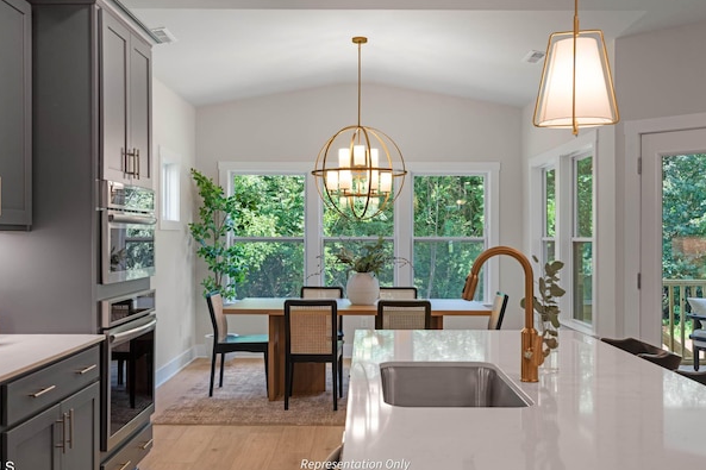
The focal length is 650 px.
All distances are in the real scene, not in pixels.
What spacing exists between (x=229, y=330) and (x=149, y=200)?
3724mm

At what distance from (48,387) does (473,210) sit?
5418 mm

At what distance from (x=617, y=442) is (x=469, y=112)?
6101 millimetres

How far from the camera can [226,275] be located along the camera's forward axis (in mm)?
7049

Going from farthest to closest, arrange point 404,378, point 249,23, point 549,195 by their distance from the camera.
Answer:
point 549,195 → point 249,23 → point 404,378

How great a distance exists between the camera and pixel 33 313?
115 inches

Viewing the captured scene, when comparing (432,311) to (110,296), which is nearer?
(110,296)

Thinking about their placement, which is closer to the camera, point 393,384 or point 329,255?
point 393,384

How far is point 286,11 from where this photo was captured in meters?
4.61

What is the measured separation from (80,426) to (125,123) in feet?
4.81

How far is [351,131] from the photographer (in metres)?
7.07

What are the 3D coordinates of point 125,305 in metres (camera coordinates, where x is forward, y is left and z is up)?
(3.22, 1.12, -0.35)

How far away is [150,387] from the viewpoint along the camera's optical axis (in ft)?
11.7

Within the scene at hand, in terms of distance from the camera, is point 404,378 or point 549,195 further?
point 549,195

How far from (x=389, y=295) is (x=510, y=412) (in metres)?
4.54

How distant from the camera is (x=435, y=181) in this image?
7196 millimetres

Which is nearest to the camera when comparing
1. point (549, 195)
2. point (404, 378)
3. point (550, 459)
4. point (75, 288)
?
point (550, 459)

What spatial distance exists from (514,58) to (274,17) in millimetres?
2010

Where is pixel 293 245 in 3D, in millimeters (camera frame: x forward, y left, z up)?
(7194, 657, -118)

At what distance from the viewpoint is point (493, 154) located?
7108 millimetres

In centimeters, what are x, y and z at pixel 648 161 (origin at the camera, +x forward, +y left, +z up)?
(434, -197, 49)

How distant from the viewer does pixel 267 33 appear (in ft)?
16.6

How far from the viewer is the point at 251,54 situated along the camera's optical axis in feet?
18.1
